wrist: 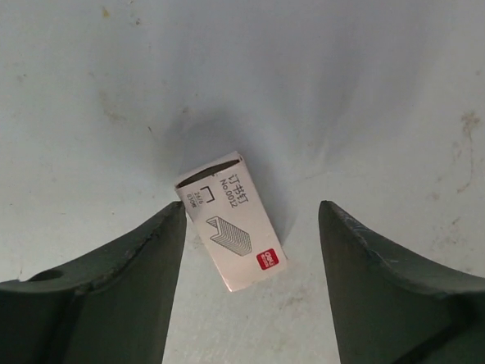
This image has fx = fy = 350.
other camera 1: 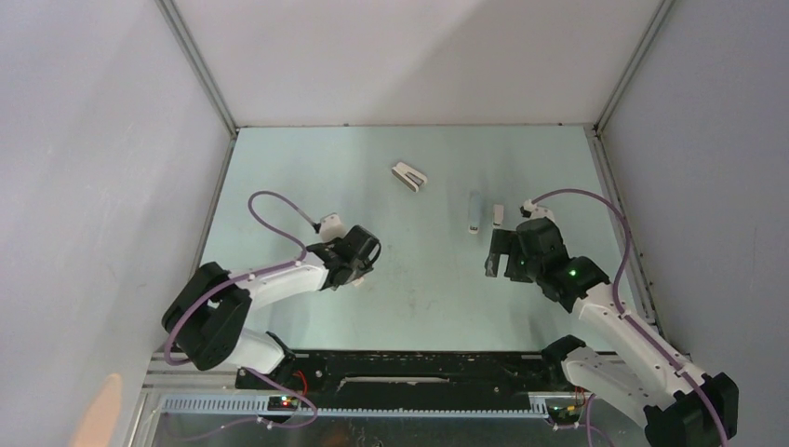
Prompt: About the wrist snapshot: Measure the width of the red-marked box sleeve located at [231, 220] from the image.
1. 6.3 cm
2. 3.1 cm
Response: 2

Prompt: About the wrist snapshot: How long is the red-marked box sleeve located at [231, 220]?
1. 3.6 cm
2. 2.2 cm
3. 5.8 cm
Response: 3

